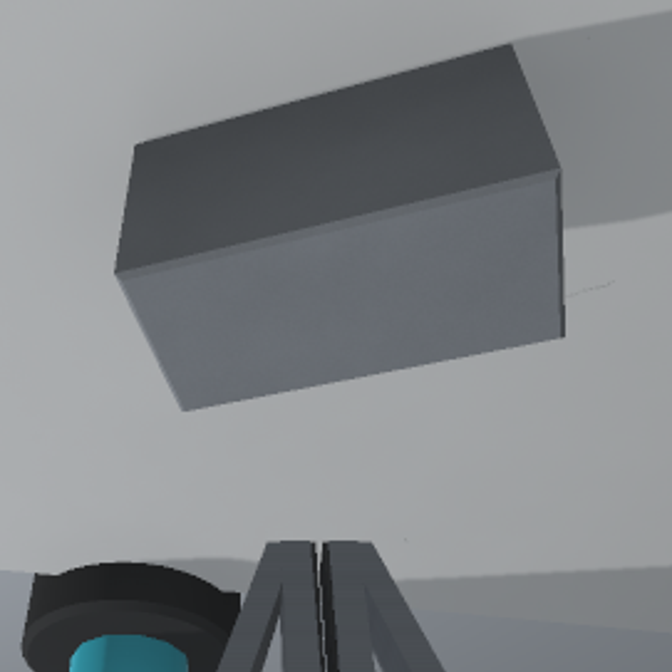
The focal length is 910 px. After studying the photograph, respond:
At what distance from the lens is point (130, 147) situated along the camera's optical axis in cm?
22.1

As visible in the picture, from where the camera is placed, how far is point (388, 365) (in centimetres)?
20.3

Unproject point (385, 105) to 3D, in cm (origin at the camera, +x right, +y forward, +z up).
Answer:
(1.0, 20.5, 4.8)

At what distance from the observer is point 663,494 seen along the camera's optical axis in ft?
1.07

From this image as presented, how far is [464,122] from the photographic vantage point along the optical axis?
0.633 ft

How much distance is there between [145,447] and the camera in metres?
0.29

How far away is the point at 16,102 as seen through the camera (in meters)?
0.21

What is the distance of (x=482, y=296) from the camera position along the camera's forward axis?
192mm

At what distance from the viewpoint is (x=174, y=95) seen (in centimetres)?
21.4
